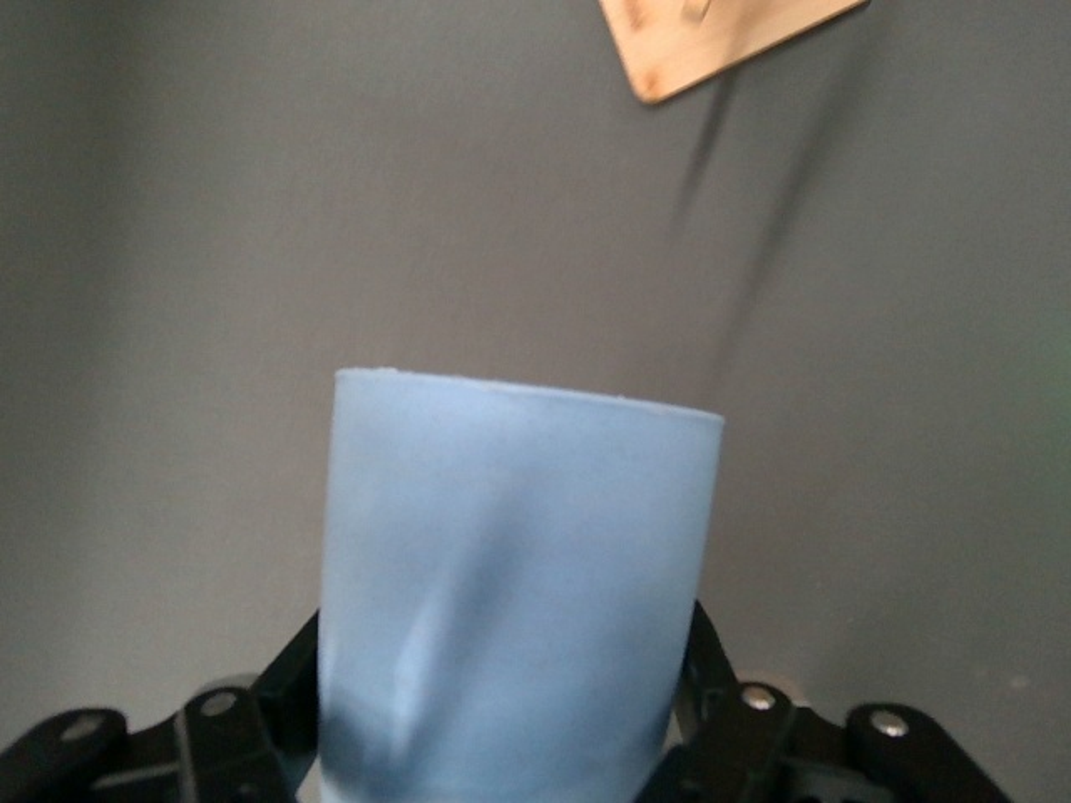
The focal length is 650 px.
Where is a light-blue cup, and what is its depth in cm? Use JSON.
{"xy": [514, 539], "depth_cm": 10.2}
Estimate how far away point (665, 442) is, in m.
0.11
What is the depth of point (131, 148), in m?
0.45
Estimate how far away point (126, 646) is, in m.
0.59
